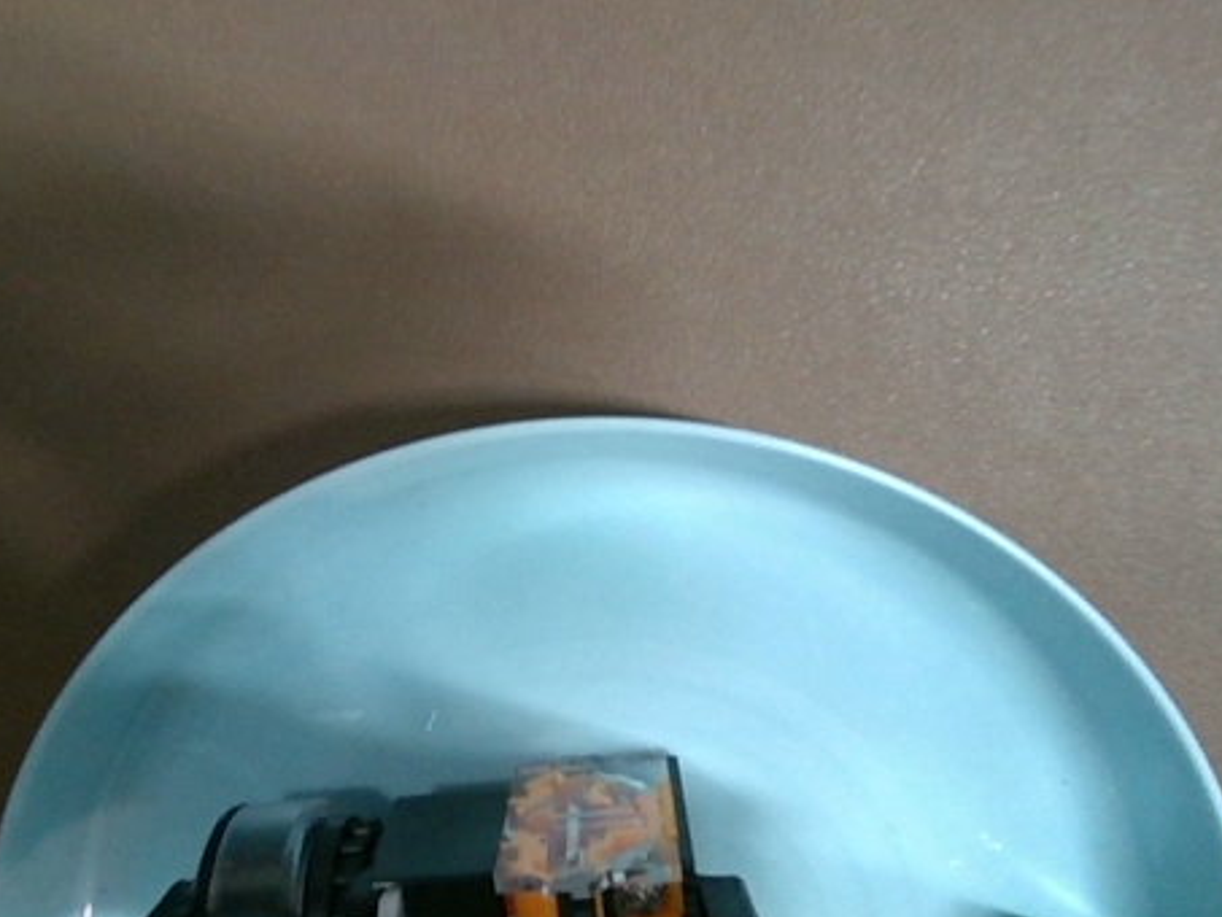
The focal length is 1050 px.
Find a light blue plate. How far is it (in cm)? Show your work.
Location: (953, 786)
Endpoints: (59, 700), (1206, 764)
Apparent size = √((1206 - 59)² + (764 - 700)²) = 1149 px
Real size ≈ 15.8 cm
Depth = focal length · real size / apparent size = 1050 · 15.8 / 1149 = 14.4 cm
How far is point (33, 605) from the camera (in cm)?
16.2
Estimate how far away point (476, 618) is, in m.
0.155
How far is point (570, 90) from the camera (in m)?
0.141
